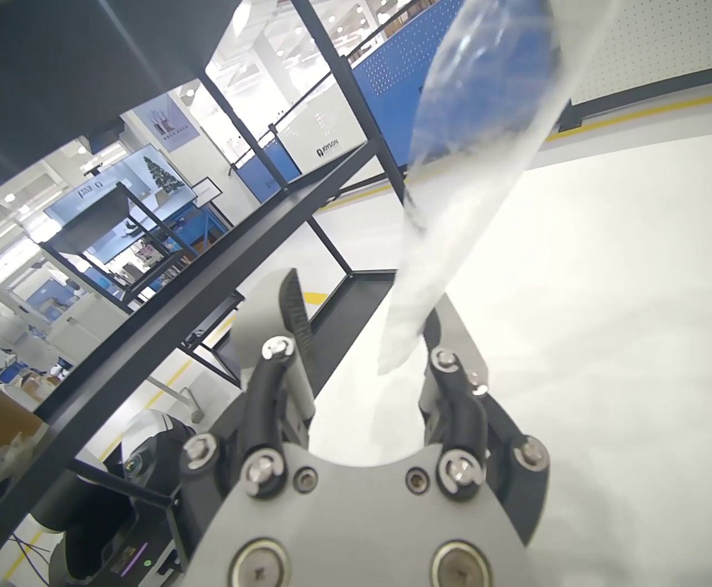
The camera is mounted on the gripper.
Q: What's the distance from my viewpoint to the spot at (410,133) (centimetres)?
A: 226.8
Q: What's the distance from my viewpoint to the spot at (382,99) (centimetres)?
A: 218.6
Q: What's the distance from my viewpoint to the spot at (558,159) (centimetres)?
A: 144.6
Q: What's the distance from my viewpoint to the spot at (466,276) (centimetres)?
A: 25.5
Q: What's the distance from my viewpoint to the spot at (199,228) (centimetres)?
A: 346.0
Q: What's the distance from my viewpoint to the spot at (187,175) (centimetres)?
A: 349.0
